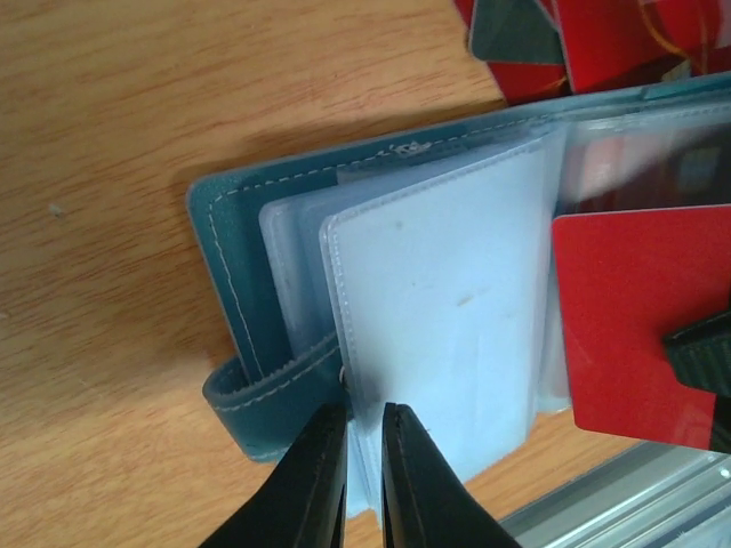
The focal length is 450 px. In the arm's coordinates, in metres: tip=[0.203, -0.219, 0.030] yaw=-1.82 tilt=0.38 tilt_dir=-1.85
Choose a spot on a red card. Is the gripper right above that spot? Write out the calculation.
Red card: at (643, 274)
Where the gripper would land: (360, 421)
Offset right in the image ≈ 0.070 m
Offset up in the image ≈ 0.025 m
Image right, in the arm's axes = (cos(yaw), sin(yaw)) = (cos(-1.82), sin(-1.82)) = (-0.247, -0.969)
Image up, in the arm's axes = (-sin(yaw), cos(yaw)) = (0.969, -0.247)
Move = offset right · image right + offset up · image up = 0.070 · (-0.247, -0.969) + 0.025 · (0.969, -0.247) = (0.007, -0.074) m
Target = tip + move = (0.203, -0.219) + (0.007, -0.074) = (0.210, -0.293) m
Distance to move = √(0.007² + (-0.074)²) = 0.074 m
Lined up (within 0.02 m)? 0.074 ≥ 0.02, so no
